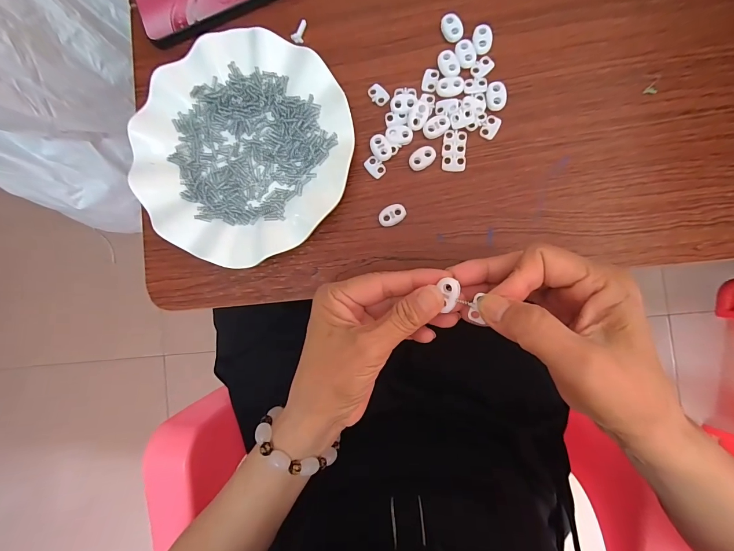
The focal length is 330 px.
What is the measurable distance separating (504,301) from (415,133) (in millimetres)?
163

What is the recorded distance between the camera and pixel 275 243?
0.269m

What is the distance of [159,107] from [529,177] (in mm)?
317

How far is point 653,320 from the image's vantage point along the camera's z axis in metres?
0.737

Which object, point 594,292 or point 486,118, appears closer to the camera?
point 594,292

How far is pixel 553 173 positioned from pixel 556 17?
128 mm

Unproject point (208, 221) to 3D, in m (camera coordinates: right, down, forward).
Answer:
(-0.135, -0.045, 0.283)

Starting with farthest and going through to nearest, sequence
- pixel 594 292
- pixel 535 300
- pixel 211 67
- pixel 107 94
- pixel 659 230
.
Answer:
pixel 107 94, pixel 211 67, pixel 659 230, pixel 535 300, pixel 594 292

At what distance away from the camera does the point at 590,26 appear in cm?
26.9

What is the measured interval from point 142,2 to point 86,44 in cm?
27.1

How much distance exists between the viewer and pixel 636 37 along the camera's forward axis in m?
0.267

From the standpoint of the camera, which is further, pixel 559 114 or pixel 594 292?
pixel 559 114

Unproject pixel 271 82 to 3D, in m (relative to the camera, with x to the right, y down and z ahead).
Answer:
(-0.081, -0.164, 0.284)

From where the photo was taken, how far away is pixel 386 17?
295 mm

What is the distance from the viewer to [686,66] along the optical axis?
0.848 ft

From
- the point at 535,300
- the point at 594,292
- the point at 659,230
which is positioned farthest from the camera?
the point at 659,230

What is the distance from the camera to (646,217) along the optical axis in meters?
0.256

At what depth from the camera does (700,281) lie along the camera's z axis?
27.93 inches

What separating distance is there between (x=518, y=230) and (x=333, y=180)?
153mm

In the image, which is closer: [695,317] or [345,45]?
[345,45]

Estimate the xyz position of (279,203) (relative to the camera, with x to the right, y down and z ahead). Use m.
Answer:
(-0.074, -0.061, 0.284)

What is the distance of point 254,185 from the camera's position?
288mm

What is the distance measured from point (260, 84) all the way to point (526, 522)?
19.02 inches
